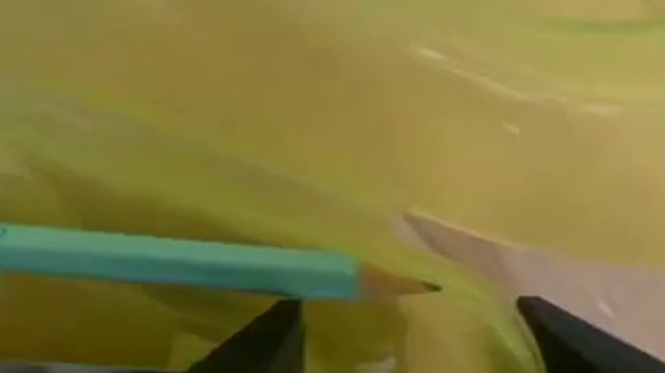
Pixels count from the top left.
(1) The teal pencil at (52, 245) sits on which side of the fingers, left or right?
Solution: Pretty sure it's left.
